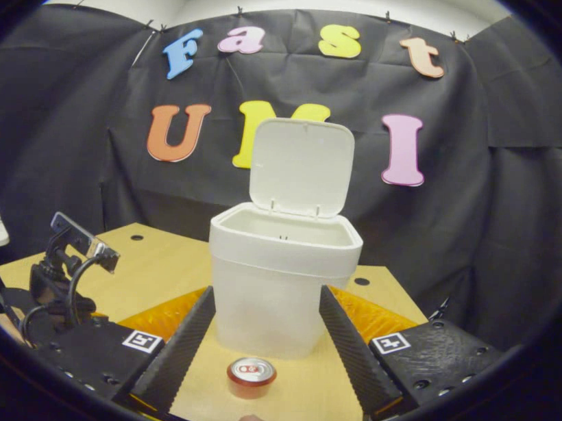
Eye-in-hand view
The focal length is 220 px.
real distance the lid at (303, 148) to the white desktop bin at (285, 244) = 9.2 inches
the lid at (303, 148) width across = 7.6 inches
